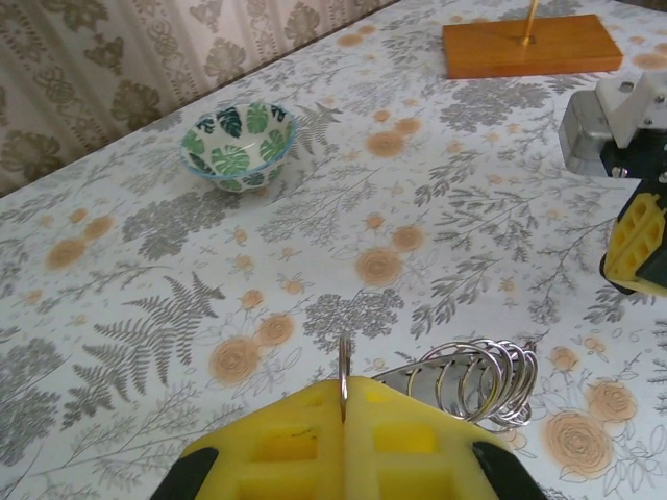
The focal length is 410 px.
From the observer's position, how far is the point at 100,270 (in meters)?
0.404

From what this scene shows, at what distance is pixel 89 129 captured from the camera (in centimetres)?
52.6

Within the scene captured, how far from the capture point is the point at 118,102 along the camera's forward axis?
53.0 centimetres

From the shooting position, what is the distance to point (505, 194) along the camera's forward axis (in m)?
0.404

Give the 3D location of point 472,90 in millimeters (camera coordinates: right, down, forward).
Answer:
(174, -206, 517)

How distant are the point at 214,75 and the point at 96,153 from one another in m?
0.197

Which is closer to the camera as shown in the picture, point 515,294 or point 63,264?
point 515,294

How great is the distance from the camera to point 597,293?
0.327 m

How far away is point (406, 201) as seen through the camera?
1.356ft

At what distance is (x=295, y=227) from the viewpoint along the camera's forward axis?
0.408 m

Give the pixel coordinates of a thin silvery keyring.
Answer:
(343,354)

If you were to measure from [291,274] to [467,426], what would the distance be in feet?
1.024

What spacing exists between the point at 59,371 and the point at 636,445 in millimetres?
436

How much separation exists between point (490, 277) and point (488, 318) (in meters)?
0.040

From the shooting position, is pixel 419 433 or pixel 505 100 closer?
pixel 419 433

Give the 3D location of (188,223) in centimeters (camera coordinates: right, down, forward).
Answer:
(-15.8, -2.9, 43.0)

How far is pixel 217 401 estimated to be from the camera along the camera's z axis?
0.309 metres

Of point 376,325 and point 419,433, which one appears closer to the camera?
point 419,433
